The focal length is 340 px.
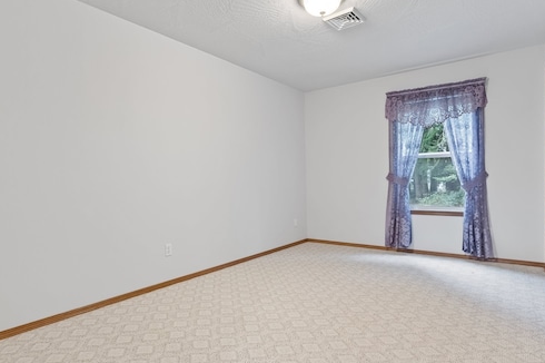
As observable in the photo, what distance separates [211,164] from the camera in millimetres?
3948

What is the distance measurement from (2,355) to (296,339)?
1.84 meters

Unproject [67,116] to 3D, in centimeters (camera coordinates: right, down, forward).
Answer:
(-164, -52, 264)

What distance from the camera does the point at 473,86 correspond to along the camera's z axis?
4254mm

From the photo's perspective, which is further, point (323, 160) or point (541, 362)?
point (323, 160)

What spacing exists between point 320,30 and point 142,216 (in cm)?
249

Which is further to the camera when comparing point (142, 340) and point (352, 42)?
point (352, 42)

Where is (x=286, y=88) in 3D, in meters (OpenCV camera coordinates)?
(0.21, -1.43, 5.31)

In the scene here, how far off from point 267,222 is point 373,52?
8.32ft

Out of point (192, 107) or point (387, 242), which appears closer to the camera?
point (192, 107)

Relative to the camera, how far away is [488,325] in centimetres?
243

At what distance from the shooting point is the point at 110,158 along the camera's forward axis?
2928 millimetres

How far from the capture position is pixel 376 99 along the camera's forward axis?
5.00m

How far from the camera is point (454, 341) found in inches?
86.4

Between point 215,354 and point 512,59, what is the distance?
4467mm

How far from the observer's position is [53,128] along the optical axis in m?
2.56

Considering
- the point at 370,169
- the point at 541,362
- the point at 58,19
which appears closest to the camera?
the point at 541,362

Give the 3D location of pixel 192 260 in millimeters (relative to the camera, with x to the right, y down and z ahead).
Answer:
(-880, 865, 3667)

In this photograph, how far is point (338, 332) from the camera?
2.32 meters

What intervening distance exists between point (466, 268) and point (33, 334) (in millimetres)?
4214

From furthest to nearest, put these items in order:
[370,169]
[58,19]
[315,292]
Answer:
[370,169] → [315,292] → [58,19]

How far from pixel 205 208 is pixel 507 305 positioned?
2951 mm

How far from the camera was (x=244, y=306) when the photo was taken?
111 inches
